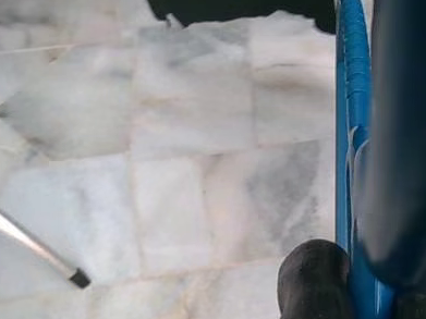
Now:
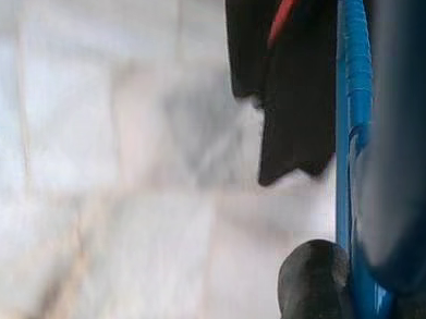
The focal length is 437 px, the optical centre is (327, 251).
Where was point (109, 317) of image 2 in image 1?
out of view
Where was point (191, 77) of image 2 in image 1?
[267, 158]
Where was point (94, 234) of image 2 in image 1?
[198, 306]
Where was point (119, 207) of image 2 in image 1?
[216, 280]
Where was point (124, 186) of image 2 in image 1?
[220, 261]
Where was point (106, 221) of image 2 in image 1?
[207, 294]
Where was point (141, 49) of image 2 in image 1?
[223, 140]
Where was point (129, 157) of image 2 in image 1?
[221, 235]
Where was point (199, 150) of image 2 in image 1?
[281, 221]
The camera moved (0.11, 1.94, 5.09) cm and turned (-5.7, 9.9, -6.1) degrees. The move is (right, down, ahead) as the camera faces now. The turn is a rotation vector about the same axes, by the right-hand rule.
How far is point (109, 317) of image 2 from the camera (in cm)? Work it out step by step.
Same point in image 1: out of view, so can't triangulate
Depth by eye ≈ 72.3 cm
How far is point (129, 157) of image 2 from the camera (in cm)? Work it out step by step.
Same point in image 1: (221, 235)
Lens distortion: small
Corrected for the turn = (221, 235) rotated by (5.7, -9.9, 6.1) degrees = (140, 173)
Parallax in y = 173 - 157 = 16 px
Pixels from centre = 173 - 251 = -78 px
Depth = (focal length · move down - pixels from centre · move ahead) / parallax = (437 · 1.94 - (-78) · 5.09) / 16 = (847.78 - (-397.02)) / 16 = 1244.8 / 16 = 77.8 cm
